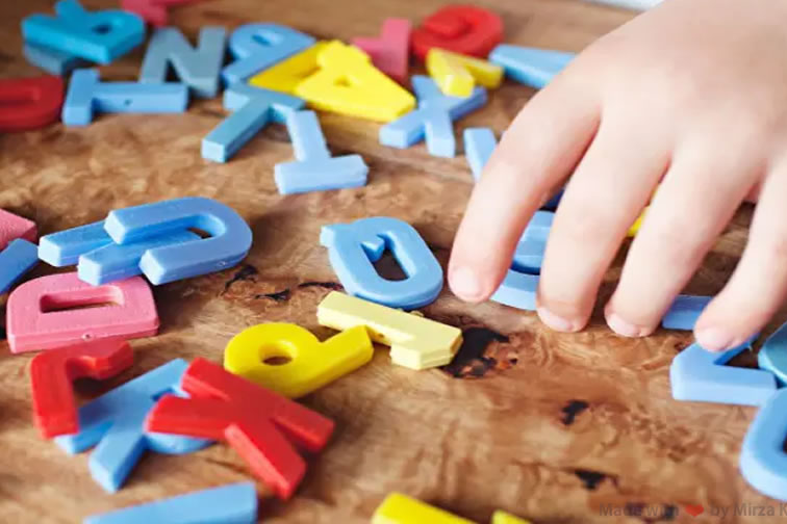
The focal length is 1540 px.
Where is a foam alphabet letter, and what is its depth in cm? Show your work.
Pixel: (245, 422)
Edge pixels: (163, 397), (318, 451)
Apparent span = sqrt((318 - 163)^2 + (451 - 397)^2) = 164 px
Actual span ≈ 2.9 cm
Distance from the camera = focal length * actual span / apparent span = 1540 * 2.9 / 164 = 27.2 cm
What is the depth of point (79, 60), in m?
0.388
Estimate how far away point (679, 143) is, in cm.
27.9
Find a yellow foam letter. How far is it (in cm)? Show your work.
Pixel: (299, 354)
Edge pixels: (224, 358), (373, 352)
Apparent span = sqrt((373 - 224)^2 + (358 - 352)^2) = 149 px
Actual span ≈ 2.8 cm
Distance from the camera = focal length * actual span / apparent span = 1540 * 2.8 / 149 = 28.9 cm
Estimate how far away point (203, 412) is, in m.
0.270
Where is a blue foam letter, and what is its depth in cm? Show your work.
Pixel: (126, 426)
Edge pixels: (91, 460), (186, 366)
Apparent span = sqrt((186 - 91)^2 + (460 - 366)^2) = 134 px
Actual span ≈ 2.3 cm
Distance from the camera = focal length * actual span / apparent span = 1540 * 2.3 / 134 = 26.4 cm
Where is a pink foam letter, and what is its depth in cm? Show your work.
Pixel: (74, 313)
Edge pixels: (6, 317), (155, 306)
Apparent span = sqrt((155 - 6)^2 + (317 - 306)^2) = 149 px
Actual span ≈ 2.8 cm
Distance from the camera = focal length * actual span / apparent span = 1540 * 2.8 / 149 = 28.9 cm
